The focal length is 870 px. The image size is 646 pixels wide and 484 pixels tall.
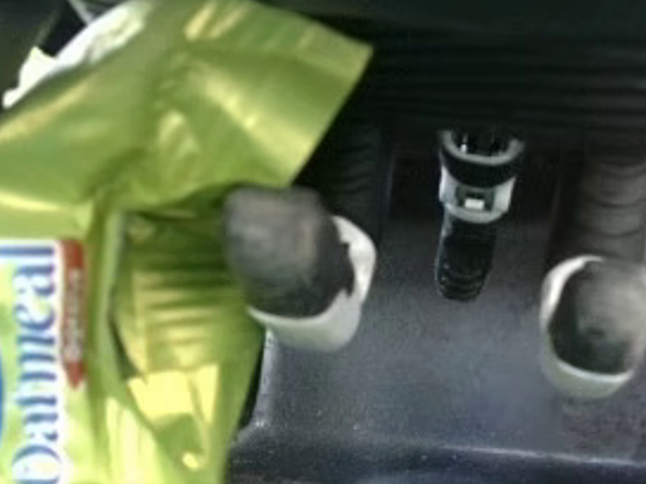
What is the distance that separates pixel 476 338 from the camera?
1.505 ft

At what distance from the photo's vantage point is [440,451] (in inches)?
17.93

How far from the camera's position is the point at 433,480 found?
0.454 meters

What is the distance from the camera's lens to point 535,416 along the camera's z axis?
1.422ft

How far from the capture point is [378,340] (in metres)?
0.488

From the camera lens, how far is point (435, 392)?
0.464m
